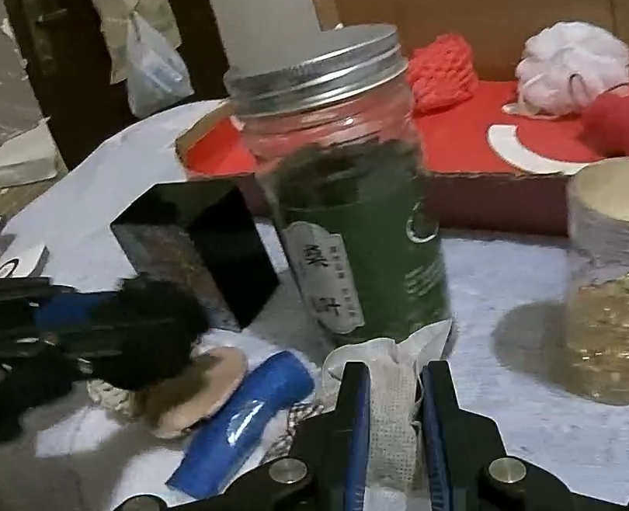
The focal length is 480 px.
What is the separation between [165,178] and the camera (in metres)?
0.465

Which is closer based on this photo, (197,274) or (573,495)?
(573,495)

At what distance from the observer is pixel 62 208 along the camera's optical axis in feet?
1.672

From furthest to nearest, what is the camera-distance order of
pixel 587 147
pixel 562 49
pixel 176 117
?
pixel 176 117, pixel 562 49, pixel 587 147

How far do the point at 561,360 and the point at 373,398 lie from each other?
90 mm

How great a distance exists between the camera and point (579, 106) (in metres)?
0.304

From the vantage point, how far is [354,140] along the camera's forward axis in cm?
13.0

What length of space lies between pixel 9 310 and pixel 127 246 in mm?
87

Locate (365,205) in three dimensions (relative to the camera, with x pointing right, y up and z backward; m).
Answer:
(0.015, 0.015, -0.140)

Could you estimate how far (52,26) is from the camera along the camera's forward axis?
3.720 feet

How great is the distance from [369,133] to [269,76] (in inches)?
1.26

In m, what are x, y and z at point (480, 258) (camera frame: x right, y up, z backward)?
(0.081, -0.001, -0.225)

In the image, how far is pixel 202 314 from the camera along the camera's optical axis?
0.166 meters

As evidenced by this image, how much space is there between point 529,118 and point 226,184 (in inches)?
9.41

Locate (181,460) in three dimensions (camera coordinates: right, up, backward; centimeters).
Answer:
(-5.5, -7.9, -17.2)

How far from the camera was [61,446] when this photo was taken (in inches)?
8.17

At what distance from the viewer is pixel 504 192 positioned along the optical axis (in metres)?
0.208

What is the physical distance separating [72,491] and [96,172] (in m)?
0.477

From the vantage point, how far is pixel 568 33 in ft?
0.988

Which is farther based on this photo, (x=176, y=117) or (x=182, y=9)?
(x=182, y=9)

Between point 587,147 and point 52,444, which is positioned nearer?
point 52,444

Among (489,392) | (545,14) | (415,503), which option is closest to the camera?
(415,503)

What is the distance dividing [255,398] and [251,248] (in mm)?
85
